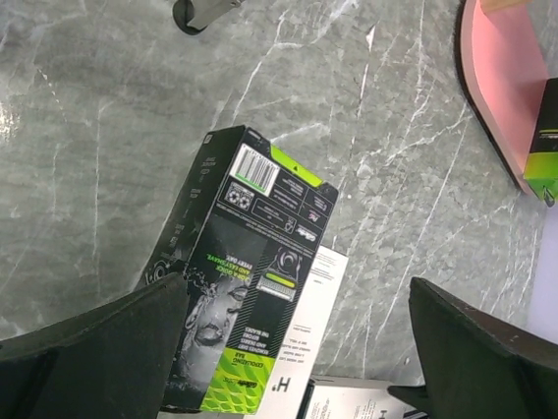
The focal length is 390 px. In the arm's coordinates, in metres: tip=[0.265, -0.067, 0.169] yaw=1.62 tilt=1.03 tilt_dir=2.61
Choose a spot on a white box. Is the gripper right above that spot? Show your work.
White box: pixel (344, 410)
Spot straight below the gripper: (175, 253)
Gap right in the image ≈ 0.170 m
Gap up in the image ≈ -0.170 m
Image right, in the arm's axes = (cos(yaw), sin(yaw)) = (cos(1.62), sin(1.62)) = (-0.049, 0.999)
Image up, in the arm's axes = (-sin(yaw), cos(yaw)) = (-0.999, -0.049)
Move = gap right * image right + gap up * image up = 0.170 * (-0.049, 0.999) + (-0.170) * (-0.999, -0.049) = (0.162, 0.178) m
New position = tip + move = (0.265, -0.067) + (0.162, 0.178) = (0.427, 0.111) m
Distance to move = sqrt(0.162^2 + 0.178^2) = 0.241 m
Lined up (within 0.02 m)? 0.241 >= 0.02, so no
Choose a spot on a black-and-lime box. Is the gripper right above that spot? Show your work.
Black-and-lime box: pixel (248, 220)
Spot straight below the gripper: (175, 253)
Gap right in the image ≈ 0.044 m
Gap up in the image ≈ 0.020 m
Image right, in the arm's axes = (cos(yaw), sin(yaw)) = (cos(1.62), sin(1.62)) = (-0.049, 0.999)
Image up, in the arm's axes = (-sin(yaw), cos(yaw)) = (-0.999, -0.049)
Move = gap right * image right + gap up * image up = 0.044 * (-0.049, 0.999) + 0.020 * (-0.999, -0.049) = (-0.022, 0.043) m
New position = tip + move = (0.265, -0.067) + (-0.022, 0.043) = (0.243, -0.024) m
Distance to move = sqrt((-0.022)^2 + 0.043^2) = 0.048 m
Lined up (within 0.02 m)? 0.048 >= 0.02, so no
